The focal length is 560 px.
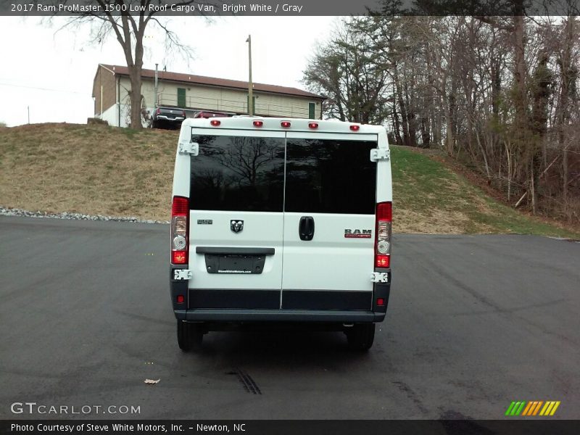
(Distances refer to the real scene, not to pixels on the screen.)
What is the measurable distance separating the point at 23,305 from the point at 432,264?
8.69 m

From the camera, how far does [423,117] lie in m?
40.5

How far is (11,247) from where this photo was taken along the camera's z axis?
41.7 ft

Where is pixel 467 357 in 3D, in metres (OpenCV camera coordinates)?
(1.99, 1.56, 6.25)

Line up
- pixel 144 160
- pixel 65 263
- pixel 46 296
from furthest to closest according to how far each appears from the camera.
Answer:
pixel 144 160 > pixel 65 263 > pixel 46 296

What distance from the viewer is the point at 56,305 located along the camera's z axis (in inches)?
317

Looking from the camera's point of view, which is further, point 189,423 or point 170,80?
point 170,80

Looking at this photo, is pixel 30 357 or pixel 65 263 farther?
pixel 65 263

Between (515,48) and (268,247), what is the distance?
82.4ft

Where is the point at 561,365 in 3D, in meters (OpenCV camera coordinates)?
(2.88, 1.57, 5.91)

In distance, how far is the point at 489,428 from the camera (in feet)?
14.1

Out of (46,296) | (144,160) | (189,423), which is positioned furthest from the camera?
(144,160)

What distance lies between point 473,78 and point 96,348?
2824 cm

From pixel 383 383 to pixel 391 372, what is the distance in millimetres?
385

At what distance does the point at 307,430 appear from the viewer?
13.8 feet

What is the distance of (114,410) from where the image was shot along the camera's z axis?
451 cm

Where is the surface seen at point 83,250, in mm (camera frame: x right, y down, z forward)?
(-4807, 766, 12953)

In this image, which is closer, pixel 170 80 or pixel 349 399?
pixel 349 399

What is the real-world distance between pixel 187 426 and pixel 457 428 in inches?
81.7

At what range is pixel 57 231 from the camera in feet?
51.3

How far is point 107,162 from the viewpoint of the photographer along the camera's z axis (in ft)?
87.5

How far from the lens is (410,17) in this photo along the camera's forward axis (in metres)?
34.3

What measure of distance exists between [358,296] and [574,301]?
5.55 m
